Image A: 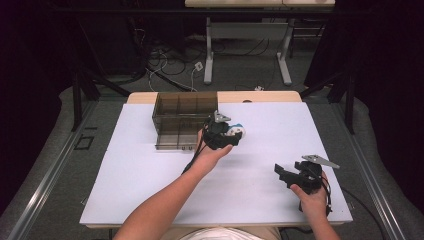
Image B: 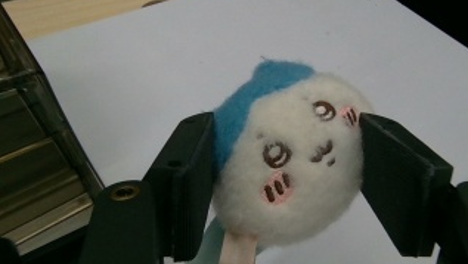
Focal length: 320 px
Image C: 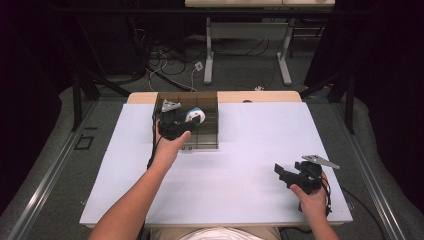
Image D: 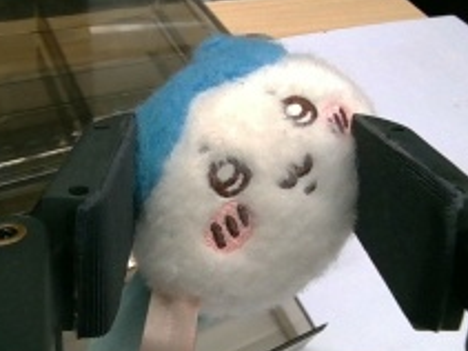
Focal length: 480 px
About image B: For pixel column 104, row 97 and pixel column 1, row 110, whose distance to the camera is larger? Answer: pixel column 104, row 97
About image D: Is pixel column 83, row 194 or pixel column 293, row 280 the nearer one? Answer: pixel column 83, row 194
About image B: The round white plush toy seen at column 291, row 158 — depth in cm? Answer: 8.7 centimetres
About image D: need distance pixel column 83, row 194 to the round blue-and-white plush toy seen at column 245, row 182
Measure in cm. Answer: 2.8 centimetres
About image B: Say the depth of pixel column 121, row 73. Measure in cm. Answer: 27.1 centimetres
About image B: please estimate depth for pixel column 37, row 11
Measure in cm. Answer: 34.2 centimetres
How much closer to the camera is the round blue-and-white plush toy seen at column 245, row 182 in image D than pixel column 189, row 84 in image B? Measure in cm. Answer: 18.4 centimetres
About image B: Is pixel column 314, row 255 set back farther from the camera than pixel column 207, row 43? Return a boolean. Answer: false
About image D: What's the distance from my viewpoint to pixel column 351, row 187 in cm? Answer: 9.4 centimetres
